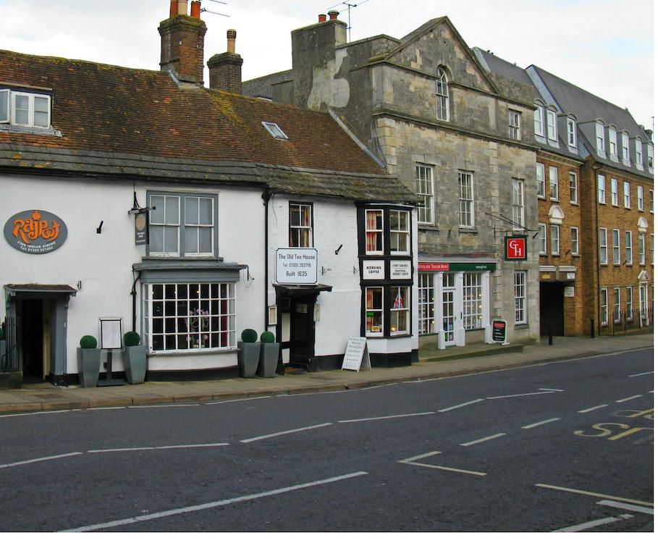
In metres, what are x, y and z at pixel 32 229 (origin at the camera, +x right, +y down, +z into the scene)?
(-6.95, -1.15, 17.86)

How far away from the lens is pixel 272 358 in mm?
20531

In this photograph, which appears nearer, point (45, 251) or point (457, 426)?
point (457, 426)

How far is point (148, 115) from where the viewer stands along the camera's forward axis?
2119 centimetres

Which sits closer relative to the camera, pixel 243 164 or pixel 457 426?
pixel 457 426

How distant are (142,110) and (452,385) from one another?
37.1 ft

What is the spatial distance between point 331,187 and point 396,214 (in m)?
2.60

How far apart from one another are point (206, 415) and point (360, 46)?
1671 cm

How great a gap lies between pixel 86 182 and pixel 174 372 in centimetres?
517

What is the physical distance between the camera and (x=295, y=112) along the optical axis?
26.4 meters

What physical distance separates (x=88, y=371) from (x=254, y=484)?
33.7ft

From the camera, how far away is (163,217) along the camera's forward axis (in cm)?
1967

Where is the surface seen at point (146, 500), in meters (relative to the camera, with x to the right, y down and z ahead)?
(-1.95, 2.37, 8.12)

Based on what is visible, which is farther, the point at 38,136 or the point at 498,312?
the point at 498,312

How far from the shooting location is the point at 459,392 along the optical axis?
17922mm

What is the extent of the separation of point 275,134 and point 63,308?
30.5 ft

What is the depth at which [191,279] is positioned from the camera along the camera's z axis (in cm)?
1934

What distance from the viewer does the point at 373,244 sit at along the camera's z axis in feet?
78.5

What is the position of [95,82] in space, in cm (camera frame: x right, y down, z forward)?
(-651, -545, 2125)

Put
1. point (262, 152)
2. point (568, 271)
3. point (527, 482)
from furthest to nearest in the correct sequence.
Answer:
point (568, 271)
point (262, 152)
point (527, 482)

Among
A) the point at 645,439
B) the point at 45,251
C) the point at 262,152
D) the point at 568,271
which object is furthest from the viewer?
the point at 568,271

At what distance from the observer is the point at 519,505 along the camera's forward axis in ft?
26.8

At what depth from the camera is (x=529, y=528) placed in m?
7.31
